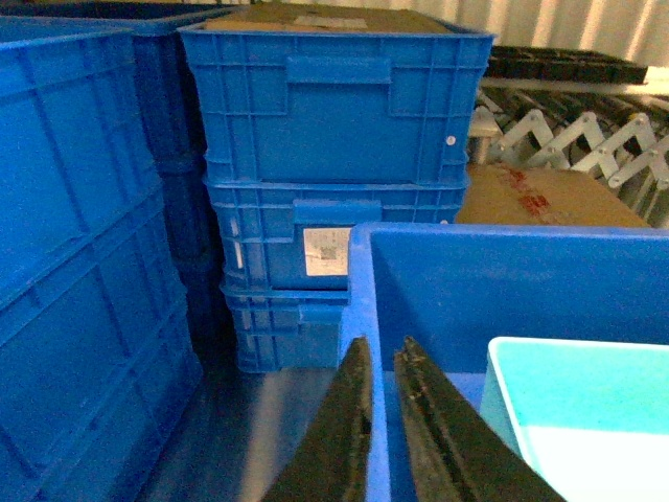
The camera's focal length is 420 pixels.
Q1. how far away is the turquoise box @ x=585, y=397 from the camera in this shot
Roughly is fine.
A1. ~38 cm.

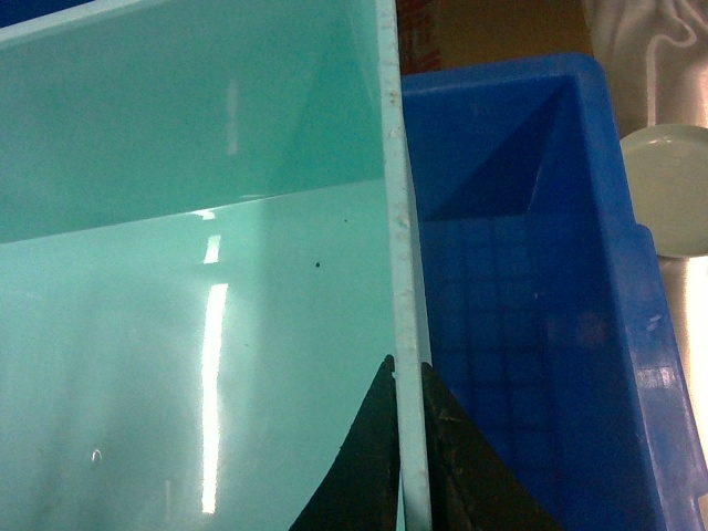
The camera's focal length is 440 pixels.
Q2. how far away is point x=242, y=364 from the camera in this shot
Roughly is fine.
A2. ~18 cm.

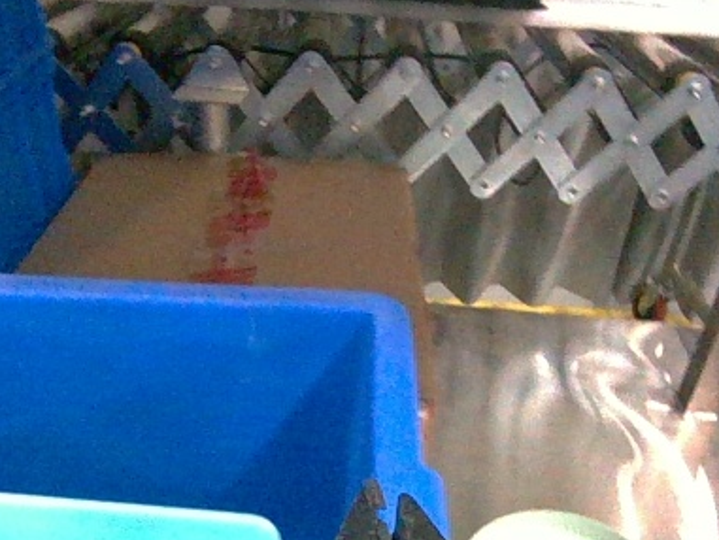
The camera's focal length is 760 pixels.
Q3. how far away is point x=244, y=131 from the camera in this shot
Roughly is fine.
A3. ~99 cm.

